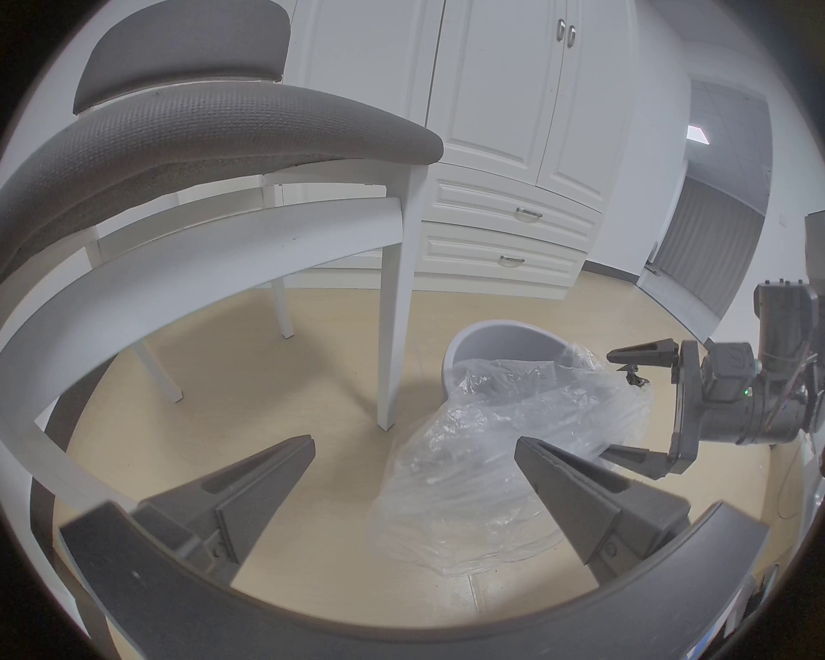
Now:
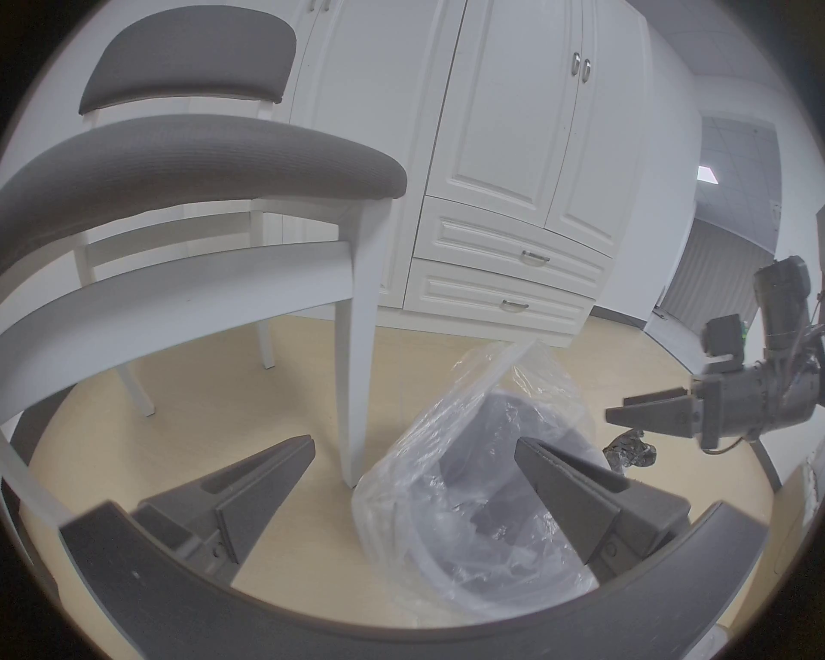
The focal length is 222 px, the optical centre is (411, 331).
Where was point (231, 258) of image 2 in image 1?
[325, 206]
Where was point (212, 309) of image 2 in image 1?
[311, 246]
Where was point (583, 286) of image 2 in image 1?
[575, 240]
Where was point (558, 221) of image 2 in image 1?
[549, 179]
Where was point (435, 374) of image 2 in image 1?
[443, 327]
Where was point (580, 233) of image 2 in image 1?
[570, 190]
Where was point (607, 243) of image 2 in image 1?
[596, 199]
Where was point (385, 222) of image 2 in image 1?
[424, 182]
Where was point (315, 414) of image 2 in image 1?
[341, 372]
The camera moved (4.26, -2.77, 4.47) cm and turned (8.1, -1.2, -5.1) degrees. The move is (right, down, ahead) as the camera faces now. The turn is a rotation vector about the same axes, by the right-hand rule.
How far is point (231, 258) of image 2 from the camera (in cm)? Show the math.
Match in image 1: (325, 206)
Lens distortion: too large to triangulate
Estimated depth ≈ 8.5 cm
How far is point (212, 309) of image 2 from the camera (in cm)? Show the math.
Match in image 1: (311, 246)
Lens distortion: too large to triangulate
Estimated depth ≈ 8.5 cm
